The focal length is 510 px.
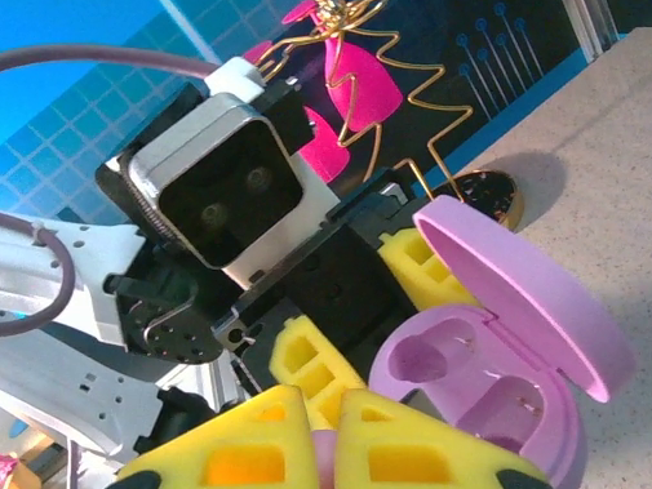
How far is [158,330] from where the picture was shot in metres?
0.291

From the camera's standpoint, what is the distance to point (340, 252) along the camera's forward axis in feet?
0.613

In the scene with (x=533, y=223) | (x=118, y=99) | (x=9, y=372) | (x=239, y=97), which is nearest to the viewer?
(x=239, y=97)

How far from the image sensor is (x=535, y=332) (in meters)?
0.116

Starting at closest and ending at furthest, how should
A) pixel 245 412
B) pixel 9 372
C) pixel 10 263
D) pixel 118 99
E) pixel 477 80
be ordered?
pixel 245 412 < pixel 10 263 < pixel 9 372 < pixel 118 99 < pixel 477 80

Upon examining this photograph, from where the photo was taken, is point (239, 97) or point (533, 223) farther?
point (533, 223)

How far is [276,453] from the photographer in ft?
0.232

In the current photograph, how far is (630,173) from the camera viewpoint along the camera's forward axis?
53.5cm

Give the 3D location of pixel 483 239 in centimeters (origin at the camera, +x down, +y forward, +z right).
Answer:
(-0.1, 10.2, 3.2)

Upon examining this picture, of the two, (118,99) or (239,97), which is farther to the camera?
(118,99)

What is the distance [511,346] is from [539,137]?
631 mm

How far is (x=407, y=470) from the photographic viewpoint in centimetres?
7.3

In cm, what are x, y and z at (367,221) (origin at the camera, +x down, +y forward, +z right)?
(-0.8, 18.1, 1.5)

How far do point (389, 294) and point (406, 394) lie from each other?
72mm

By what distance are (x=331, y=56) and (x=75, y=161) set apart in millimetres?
358

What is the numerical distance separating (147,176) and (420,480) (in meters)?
0.111

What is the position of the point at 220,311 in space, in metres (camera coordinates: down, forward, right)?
(0.037, 0.284, -0.059)

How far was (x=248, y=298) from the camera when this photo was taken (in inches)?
7.33

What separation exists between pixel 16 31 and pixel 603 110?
72.3 centimetres

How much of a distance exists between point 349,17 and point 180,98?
0.315 m

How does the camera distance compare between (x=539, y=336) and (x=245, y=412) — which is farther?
(x=539, y=336)

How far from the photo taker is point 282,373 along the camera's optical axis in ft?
0.504

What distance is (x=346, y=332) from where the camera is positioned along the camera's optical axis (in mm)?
197
